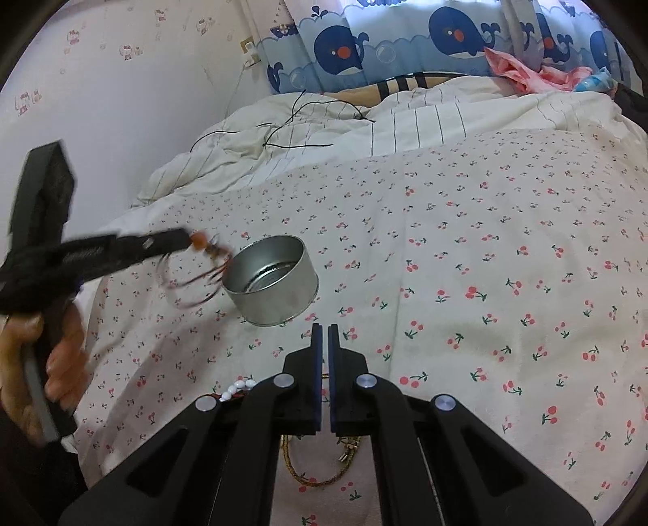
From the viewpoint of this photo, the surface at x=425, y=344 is 16.1cm away.
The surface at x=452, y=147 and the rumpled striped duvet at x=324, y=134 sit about 42.9cm from each other.
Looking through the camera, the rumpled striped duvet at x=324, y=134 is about 67.6cm away.
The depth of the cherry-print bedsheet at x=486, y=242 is 20.8cm.
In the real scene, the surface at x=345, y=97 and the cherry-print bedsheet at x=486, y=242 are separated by 84.6cm, point to point.
